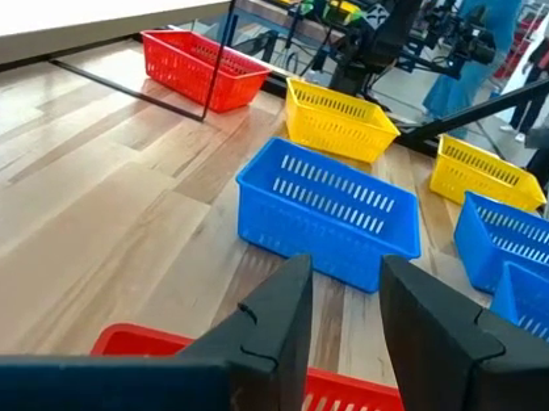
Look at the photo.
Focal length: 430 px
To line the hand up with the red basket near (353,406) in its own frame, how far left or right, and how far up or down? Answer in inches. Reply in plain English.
The alignment correction needed for the red basket near (353,406) in gripper coordinates is 0.4 inches right and 4.4 inches down.

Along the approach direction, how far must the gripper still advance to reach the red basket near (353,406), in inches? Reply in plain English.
The gripper's remaining advance to be level with the red basket near (353,406) is 2.6 inches.

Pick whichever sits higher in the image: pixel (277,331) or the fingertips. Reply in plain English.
In the image, the fingertips appear higher than pixel (277,331).

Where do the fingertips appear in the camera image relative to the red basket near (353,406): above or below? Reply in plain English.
In the camera image, the fingertips are above the red basket near (353,406).

